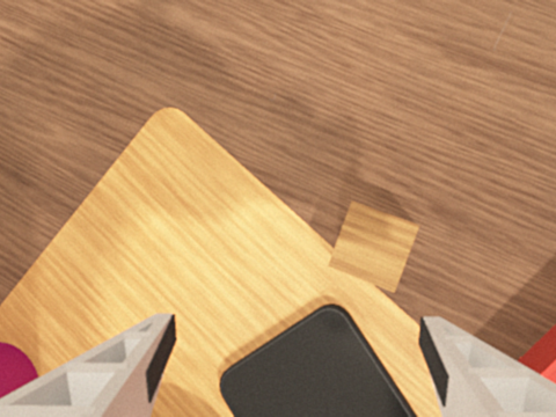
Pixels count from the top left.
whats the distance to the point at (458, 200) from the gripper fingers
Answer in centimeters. around 11.9 centimeters
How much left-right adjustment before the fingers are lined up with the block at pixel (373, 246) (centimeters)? right 3.1 centimeters
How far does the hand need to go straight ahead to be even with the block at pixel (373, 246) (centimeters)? around 6.7 centimeters
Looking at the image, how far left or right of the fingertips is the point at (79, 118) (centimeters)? left 12.0 centimeters
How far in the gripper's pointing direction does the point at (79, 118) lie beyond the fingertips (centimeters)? around 14.9 centimeters
